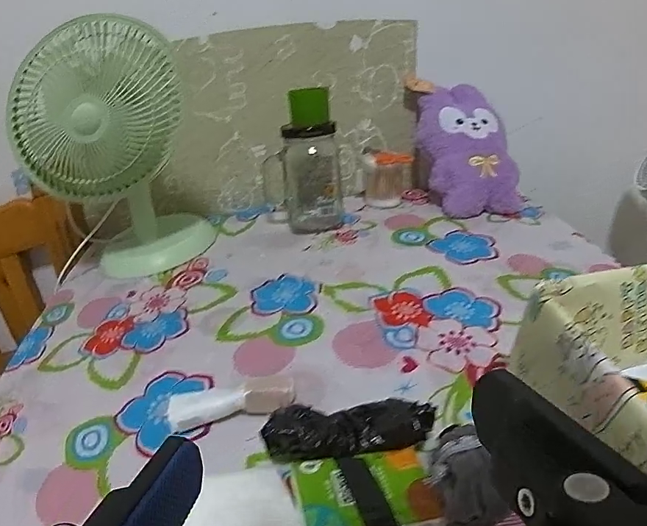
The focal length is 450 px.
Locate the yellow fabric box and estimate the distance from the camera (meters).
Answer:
(622, 314), 0.254 meters

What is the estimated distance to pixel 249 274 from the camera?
51.1cm

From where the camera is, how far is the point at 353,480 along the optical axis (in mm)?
215

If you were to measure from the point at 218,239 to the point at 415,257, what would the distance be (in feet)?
0.907

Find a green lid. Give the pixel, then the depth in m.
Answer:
(309, 107), 0.541 m

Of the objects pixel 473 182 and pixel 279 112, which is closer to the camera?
pixel 473 182

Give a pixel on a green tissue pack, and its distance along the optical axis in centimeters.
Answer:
[365,498], 20.4 centimeters

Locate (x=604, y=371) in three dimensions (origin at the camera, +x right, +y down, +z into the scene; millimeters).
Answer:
(127, 48, 173)

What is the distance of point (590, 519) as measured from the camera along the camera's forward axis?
4.5 cm

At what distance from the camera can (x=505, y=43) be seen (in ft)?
2.120

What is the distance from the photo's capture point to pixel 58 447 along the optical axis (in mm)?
291

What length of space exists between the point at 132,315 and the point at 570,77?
78.2cm

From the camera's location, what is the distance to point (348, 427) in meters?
0.256

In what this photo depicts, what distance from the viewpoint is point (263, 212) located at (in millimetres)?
690

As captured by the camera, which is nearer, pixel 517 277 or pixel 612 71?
pixel 517 277

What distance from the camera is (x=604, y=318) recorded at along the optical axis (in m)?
0.252

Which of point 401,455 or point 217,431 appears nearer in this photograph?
point 401,455

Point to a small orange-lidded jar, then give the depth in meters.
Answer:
(387,178), 0.640 meters

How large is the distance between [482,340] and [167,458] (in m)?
0.312

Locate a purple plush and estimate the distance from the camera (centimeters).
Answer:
[471,152], 59.2 centimeters

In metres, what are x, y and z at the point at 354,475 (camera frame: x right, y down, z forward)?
(0.014, 0.111, 0.218)

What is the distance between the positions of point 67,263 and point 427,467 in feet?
2.166

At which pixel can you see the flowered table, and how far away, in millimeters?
[306, 343], 381 millimeters
